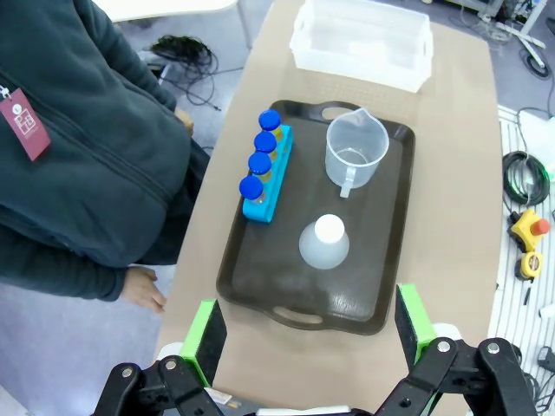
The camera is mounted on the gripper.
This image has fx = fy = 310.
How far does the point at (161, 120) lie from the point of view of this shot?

I'd say 54.5 cm.

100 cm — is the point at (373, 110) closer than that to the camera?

Yes.

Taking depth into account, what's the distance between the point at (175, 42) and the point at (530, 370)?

roughly 228.3 cm

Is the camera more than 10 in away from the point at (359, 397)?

Yes.

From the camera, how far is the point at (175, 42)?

Approximately 171.3 cm.

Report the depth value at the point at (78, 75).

Estimated at 35.0 cm.

